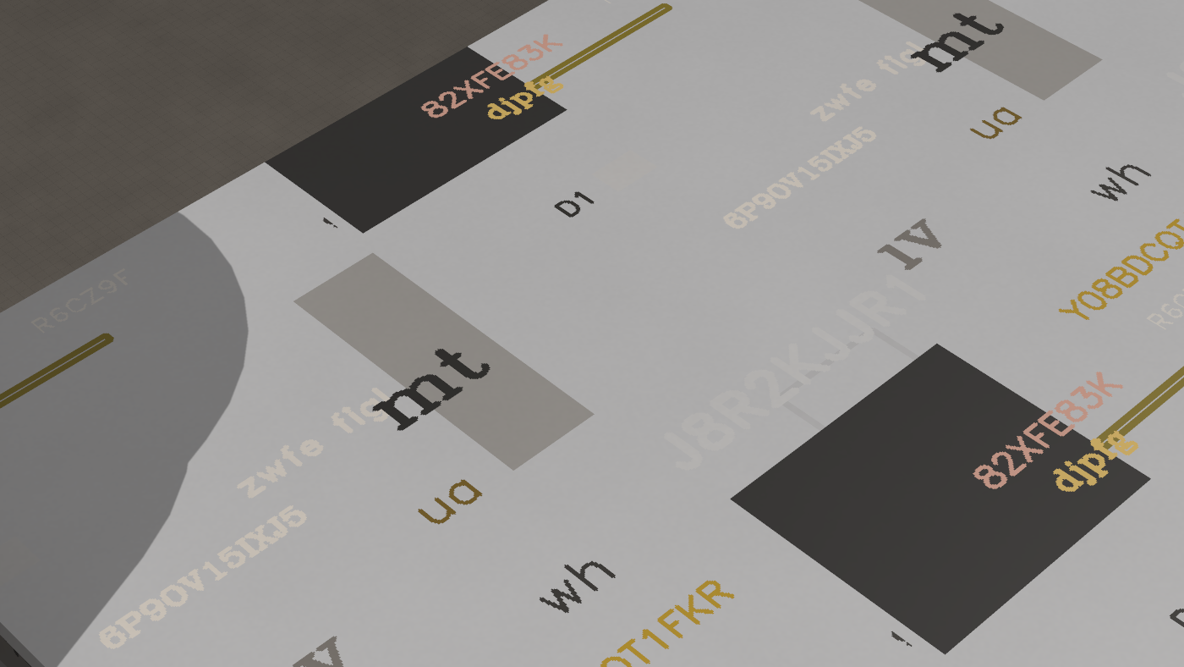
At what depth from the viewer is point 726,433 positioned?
0.284 metres

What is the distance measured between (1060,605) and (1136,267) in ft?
0.195

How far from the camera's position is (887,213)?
12.31 inches

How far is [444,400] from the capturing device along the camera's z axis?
0.289 metres

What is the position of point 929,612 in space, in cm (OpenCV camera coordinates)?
(3.8, 3.1, 26.2)

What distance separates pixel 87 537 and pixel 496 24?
1546 mm

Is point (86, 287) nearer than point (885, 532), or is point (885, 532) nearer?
point (885, 532)

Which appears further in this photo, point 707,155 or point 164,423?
point 707,155

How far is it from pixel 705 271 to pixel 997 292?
0.038m

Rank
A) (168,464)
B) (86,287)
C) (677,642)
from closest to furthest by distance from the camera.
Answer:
1. (677,642)
2. (168,464)
3. (86,287)

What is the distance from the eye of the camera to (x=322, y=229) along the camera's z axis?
0.314 meters

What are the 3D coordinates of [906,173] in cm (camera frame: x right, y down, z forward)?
(4.3, -2.2, 31.9)

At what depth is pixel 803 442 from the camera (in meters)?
0.282

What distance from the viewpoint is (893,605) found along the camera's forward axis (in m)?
0.263

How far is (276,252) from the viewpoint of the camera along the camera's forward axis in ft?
1.018

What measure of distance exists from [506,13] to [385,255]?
1516 mm

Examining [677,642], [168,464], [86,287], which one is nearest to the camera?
[677,642]

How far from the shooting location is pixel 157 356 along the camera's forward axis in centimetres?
29.6

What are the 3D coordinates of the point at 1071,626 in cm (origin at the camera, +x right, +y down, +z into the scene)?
(5.4, 3.3, 26.0)

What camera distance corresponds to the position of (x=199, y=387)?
0.292 meters

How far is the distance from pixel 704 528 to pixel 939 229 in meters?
0.062
